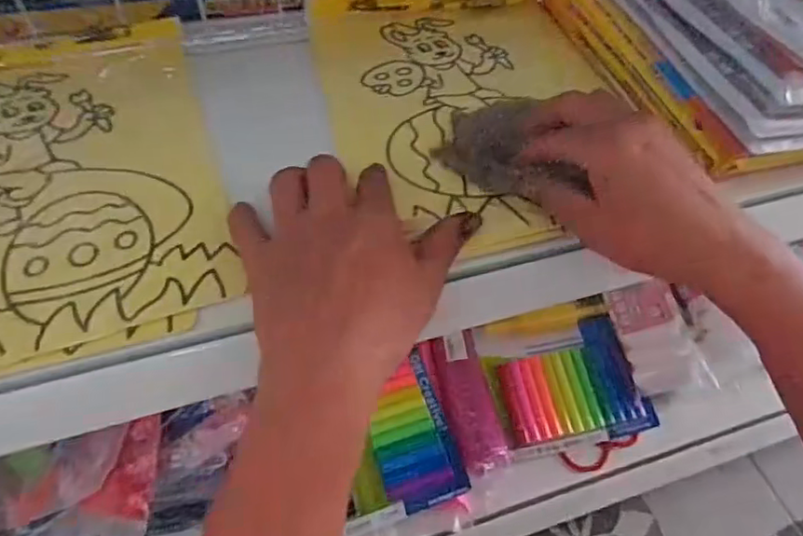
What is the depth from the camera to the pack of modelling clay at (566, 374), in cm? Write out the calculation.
Edge pixels: (548, 307), (598, 442)
Actual size across the view ≈ 15.5 cm
Size in pixels = √((598 − 548)² + (442 − 307)²) = 144 px
Focal length ≈ 590 px
Distance from the camera = focal length × actual size ÷ size in pixels = 590 × 15.5 ÷ 144 = 63.5 cm
